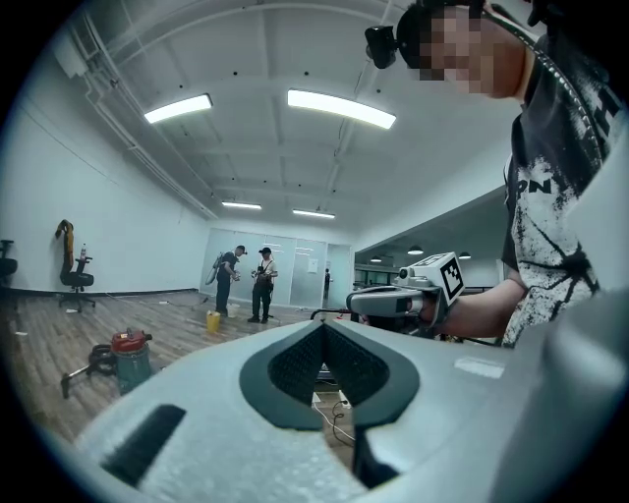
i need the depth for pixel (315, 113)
roughly 212.6 cm
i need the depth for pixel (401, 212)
roughly 287.3 cm
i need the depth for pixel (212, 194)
roughly 351.3 cm
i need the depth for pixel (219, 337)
roughly 185.9 cm
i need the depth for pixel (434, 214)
roughly 196.0 cm
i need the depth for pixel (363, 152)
roughly 285.9 cm
